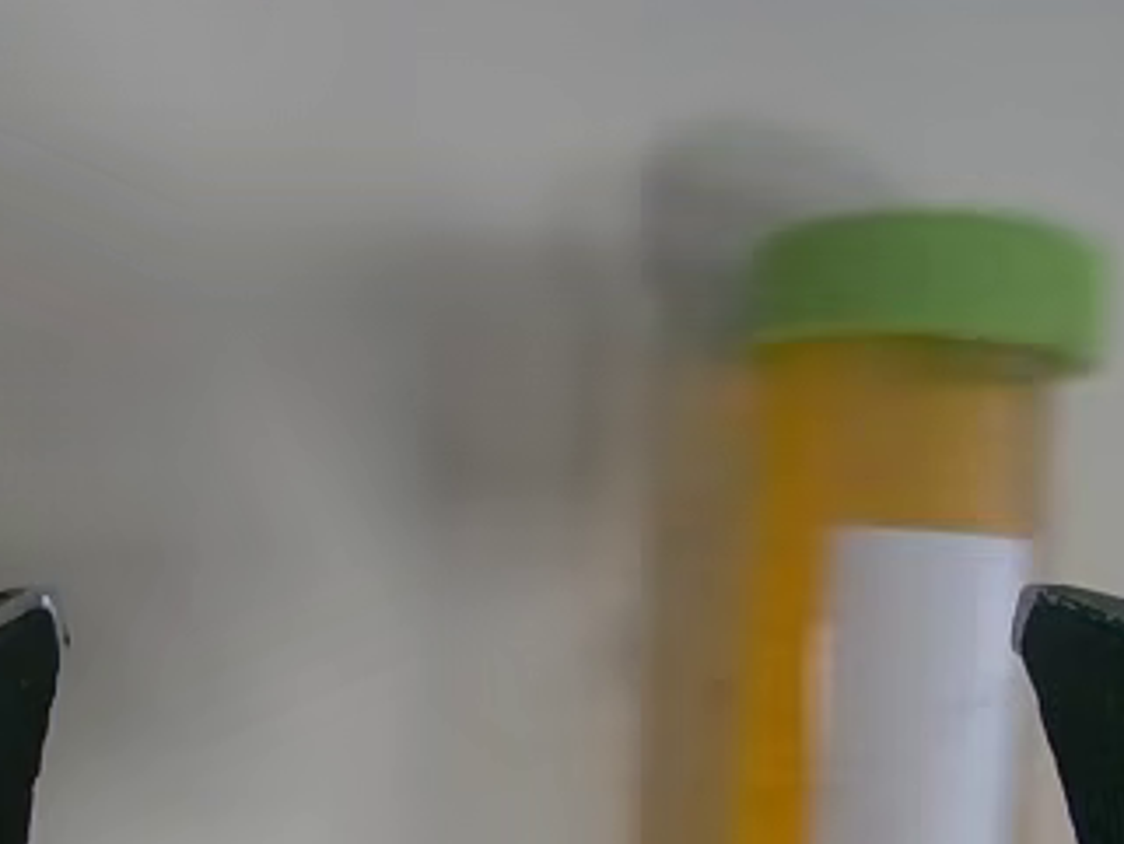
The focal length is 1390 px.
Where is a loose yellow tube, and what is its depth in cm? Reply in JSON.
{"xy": [863, 793], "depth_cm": 12.8}
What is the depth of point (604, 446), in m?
0.147
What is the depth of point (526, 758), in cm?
14.4
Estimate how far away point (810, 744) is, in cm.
13.1
